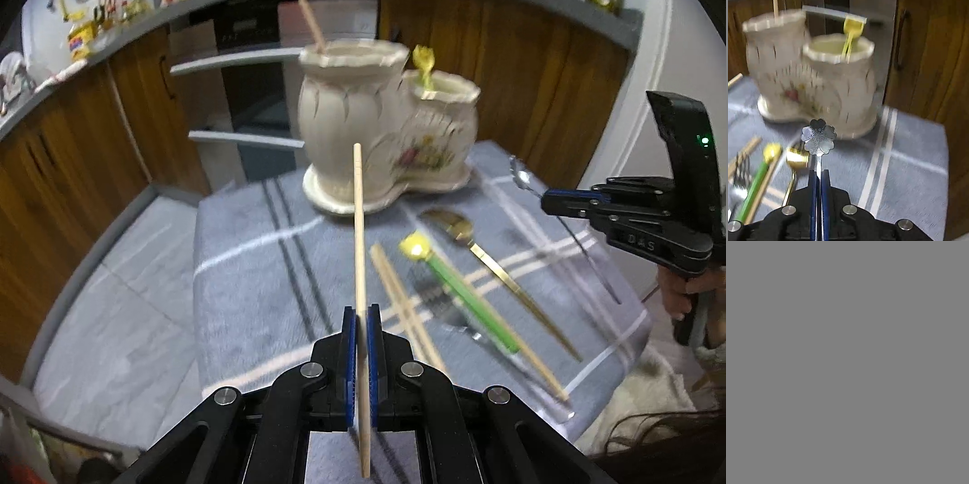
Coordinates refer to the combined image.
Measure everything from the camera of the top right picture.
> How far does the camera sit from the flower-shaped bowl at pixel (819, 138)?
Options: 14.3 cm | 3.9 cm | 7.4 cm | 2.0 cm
14.3 cm
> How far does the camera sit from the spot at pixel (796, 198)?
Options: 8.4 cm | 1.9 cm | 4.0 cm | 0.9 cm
8.4 cm
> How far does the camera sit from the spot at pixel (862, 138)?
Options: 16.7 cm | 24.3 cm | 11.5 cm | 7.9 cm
24.3 cm
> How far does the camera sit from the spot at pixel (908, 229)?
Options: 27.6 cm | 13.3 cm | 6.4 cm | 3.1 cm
6.4 cm
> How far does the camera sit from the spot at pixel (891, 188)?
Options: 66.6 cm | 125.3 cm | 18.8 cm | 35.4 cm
18.8 cm
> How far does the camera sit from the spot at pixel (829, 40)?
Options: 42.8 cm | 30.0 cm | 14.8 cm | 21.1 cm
21.1 cm
